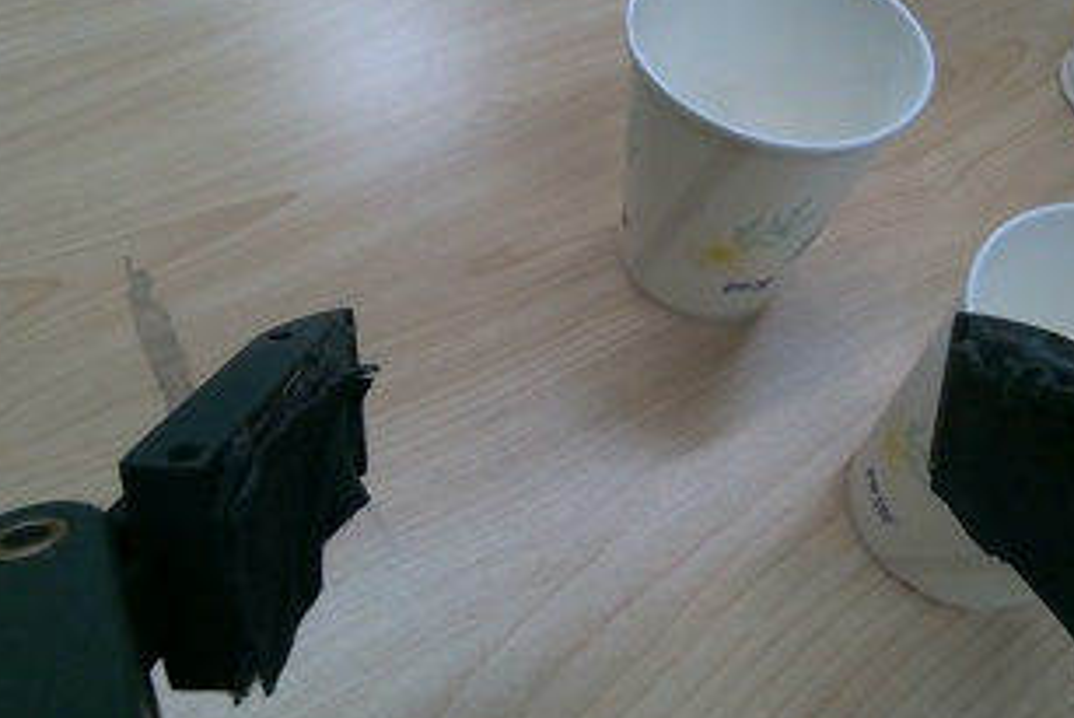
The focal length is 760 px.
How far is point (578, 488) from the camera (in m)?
0.193
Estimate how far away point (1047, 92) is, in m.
0.297
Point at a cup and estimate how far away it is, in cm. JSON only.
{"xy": [781, 57], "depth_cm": 20.9}
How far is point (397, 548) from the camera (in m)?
0.181
